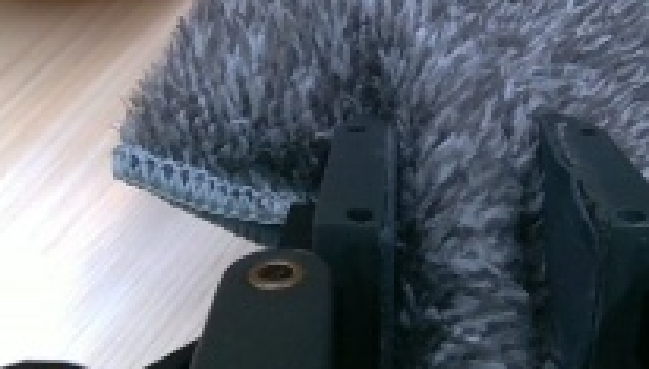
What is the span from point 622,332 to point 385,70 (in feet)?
0.16

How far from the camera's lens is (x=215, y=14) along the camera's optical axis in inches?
4.05

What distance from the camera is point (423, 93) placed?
98 mm

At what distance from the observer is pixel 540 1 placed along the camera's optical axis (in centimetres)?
12.6

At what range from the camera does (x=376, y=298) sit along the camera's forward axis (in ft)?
0.25

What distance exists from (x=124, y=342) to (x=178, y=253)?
2.1 cm

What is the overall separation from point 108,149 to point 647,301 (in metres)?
0.13

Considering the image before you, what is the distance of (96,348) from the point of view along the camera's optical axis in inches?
5.81

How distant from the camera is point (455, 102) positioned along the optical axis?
0.10 meters

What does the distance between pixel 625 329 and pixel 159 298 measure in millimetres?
103

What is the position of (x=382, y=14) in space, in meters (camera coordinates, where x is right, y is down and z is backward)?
(0.009, -0.026, -0.100)

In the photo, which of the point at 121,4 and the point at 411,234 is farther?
the point at 121,4

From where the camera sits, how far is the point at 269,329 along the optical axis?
0.06 m

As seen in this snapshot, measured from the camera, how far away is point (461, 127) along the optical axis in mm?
97

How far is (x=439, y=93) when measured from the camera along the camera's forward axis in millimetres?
98

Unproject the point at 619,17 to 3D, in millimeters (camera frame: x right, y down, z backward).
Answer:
(57, -32, -125)

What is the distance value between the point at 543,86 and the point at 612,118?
0.043 ft

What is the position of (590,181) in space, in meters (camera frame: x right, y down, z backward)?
(0.033, 0.000, -0.080)

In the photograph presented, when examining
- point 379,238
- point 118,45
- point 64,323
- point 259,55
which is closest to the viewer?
point 379,238

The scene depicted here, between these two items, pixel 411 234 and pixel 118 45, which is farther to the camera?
pixel 118 45

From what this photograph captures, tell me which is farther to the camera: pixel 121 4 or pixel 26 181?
pixel 121 4

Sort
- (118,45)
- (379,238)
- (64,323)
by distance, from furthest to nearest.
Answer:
(118,45), (64,323), (379,238)

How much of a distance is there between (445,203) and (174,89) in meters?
0.04
